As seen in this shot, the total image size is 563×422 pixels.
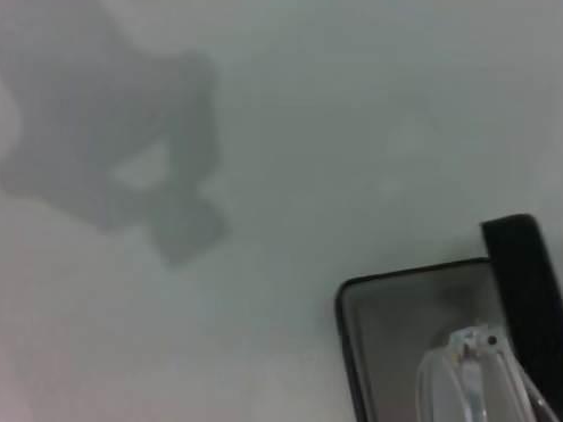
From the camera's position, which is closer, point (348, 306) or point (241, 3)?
point (348, 306)

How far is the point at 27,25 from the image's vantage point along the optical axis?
0.30 metres

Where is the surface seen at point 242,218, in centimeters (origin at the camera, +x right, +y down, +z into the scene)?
(-1.6, 0.3, 27.7)

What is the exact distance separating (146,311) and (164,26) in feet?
0.41

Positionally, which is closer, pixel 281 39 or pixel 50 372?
pixel 50 372

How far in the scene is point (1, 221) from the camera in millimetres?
272

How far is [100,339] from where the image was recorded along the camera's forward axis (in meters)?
0.26

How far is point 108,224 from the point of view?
0.898 ft

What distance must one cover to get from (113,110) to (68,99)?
19 mm

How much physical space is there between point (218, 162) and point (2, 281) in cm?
9.3

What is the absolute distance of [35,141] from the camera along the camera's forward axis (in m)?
0.28

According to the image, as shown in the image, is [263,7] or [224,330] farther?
[263,7]

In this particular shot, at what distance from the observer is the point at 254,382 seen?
10.10 inches

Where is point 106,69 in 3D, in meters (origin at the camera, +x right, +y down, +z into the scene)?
(-0.074, -0.060, 0.296)

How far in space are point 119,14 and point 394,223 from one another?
0.15 metres

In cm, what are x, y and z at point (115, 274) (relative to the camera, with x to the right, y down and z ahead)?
(-6.3, 2.4, 26.7)

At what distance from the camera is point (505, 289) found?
198 millimetres

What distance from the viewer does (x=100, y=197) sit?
0.28 m

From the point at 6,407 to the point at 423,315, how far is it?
0.506 feet

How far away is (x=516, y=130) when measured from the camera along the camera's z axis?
297mm

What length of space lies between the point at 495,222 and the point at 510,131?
0.337 feet
